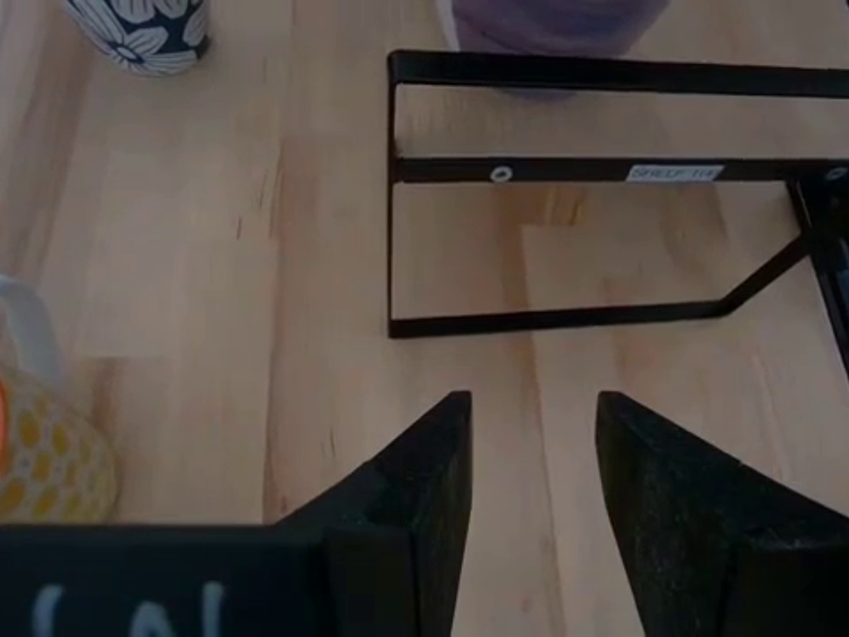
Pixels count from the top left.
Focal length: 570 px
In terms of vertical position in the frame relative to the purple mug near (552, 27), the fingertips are further down.
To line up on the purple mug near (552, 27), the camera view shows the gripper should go up.
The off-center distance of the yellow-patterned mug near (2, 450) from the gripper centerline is 0.15 metres to the left.
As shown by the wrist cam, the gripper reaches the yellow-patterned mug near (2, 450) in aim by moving down.
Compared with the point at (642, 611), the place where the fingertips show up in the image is higher.
